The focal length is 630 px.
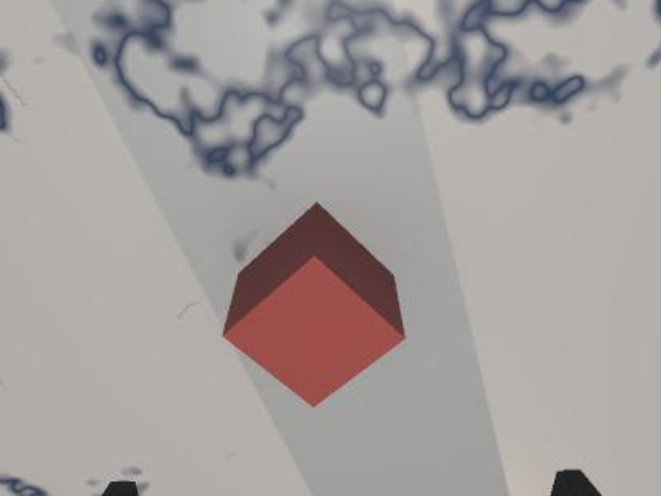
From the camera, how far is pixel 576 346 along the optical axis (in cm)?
19.4

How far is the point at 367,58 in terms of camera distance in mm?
156

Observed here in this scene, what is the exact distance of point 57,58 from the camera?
0.156 m

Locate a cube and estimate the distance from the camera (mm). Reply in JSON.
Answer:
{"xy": [314, 307], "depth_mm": 150}

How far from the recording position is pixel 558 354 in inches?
7.71

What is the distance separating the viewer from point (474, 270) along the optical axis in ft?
0.598

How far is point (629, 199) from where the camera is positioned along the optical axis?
0.172m

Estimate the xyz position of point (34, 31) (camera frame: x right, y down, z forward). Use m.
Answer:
(-0.070, -0.051, 0.153)

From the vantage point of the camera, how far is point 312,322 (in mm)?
152

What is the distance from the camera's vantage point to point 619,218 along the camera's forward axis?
175 mm
